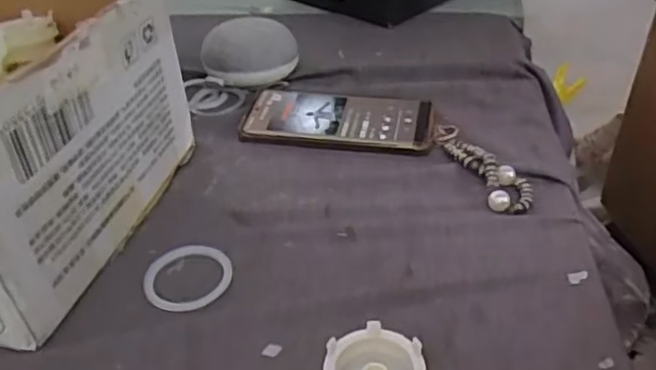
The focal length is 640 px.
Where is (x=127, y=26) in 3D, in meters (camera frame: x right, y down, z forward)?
(-0.132, -0.104, 0.423)

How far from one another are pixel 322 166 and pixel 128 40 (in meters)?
0.184

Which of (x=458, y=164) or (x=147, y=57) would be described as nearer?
(x=147, y=57)

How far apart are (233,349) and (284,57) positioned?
1.132 ft

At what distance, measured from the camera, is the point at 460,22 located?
2.419 feet

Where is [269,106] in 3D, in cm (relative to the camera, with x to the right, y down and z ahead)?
(-5.4, -7.2, 59.2)

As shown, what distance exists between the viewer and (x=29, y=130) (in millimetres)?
352

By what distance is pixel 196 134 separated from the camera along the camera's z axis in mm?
568

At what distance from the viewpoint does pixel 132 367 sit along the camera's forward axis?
1.219ft

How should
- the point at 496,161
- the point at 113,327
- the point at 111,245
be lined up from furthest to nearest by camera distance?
the point at 496,161 > the point at 111,245 > the point at 113,327

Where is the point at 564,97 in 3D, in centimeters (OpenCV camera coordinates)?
(25.7, -9.4, 69.6)

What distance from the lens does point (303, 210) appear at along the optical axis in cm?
48.6

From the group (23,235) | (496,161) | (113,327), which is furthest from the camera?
(496,161)

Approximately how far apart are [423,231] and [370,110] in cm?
16.0

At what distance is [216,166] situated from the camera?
536 millimetres

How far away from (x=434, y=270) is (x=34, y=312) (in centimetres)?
25.0

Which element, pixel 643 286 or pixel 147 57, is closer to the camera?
pixel 147 57

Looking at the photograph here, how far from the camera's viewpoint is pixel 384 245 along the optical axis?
451mm

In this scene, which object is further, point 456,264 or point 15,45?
point 15,45

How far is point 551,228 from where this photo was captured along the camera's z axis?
455mm

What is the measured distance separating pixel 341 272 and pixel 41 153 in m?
0.202

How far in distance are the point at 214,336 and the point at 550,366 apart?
0.197 meters

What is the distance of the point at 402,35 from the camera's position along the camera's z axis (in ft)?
2.355
